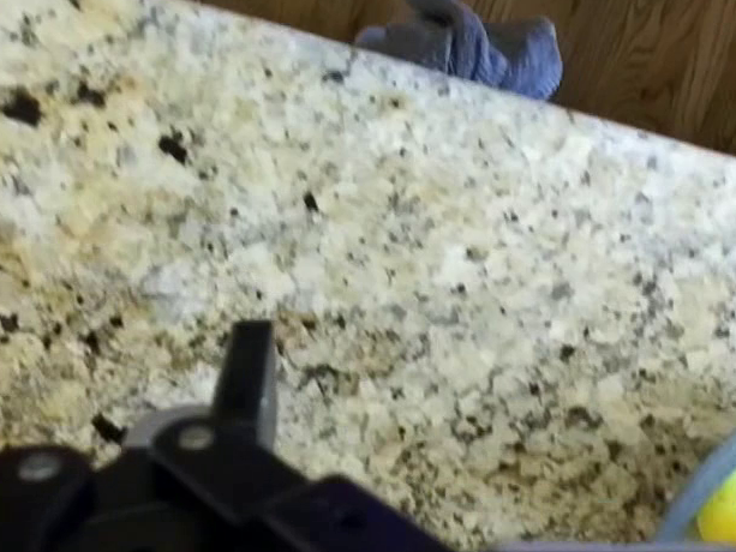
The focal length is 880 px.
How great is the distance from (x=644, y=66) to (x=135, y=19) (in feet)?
3.712

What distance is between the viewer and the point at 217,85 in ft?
1.490

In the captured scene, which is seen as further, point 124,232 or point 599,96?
point 599,96

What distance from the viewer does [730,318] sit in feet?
1.643

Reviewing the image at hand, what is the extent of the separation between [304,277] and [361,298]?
0.111ft

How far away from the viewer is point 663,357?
0.506m

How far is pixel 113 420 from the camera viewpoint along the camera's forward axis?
1.652 feet

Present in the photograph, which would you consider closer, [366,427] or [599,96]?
[366,427]

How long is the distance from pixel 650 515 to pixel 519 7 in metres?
1.010

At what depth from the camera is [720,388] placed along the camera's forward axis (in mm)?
512

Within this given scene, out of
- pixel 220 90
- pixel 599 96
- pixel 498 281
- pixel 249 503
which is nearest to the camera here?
pixel 249 503

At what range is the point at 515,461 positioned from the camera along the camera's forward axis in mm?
520

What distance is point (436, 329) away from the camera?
0.496 metres

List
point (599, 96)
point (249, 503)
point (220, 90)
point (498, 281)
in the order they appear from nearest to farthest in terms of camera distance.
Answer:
point (249, 503) < point (220, 90) < point (498, 281) < point (599, 96)

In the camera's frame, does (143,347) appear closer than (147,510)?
No

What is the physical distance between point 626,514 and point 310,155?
0.942ft

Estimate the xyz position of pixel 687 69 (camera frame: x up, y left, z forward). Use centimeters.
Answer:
(33.0, -50.7, 141.3)

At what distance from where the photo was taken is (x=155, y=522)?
0.366 ft

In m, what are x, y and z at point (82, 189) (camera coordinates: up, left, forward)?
(0.046, 0.152, 0.466)

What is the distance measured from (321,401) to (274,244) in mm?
97

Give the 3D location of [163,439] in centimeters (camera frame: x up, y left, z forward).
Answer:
(-2.1, 2.7, 11.4)

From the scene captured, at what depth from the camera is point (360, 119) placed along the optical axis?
46.2 centimetres
